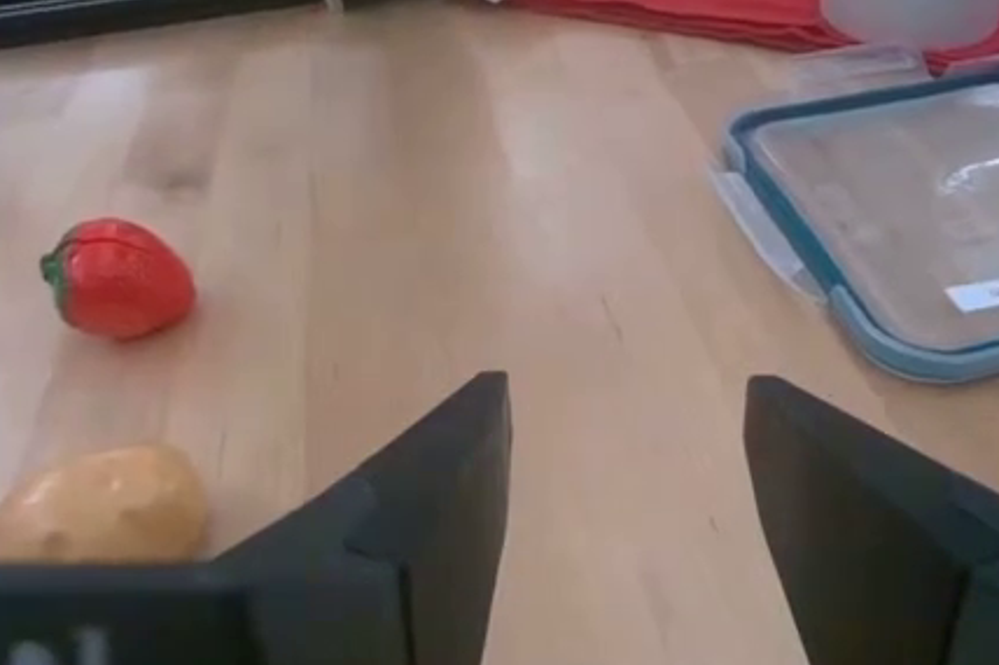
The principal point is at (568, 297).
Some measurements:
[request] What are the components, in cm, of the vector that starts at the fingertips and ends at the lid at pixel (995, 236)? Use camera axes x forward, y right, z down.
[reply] (18.9, 15.9, -4.0)
